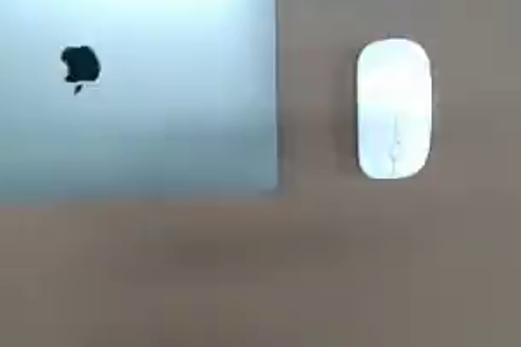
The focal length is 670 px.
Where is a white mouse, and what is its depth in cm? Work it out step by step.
Pixel: (392, 109)
Endpoints: (394, 38), (394, 179)
Apparent size = 179 - 38 = 141 px
Real size ≈ 11.2 cm
Depth = focal length · real size / apparent size = 670 · 11.2 / 141 = 53.2 cm
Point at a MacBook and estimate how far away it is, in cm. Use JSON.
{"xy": [79, 62], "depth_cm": 52.0}
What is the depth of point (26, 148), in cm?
53.9
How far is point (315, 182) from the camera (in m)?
0.556
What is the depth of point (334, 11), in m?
0.519
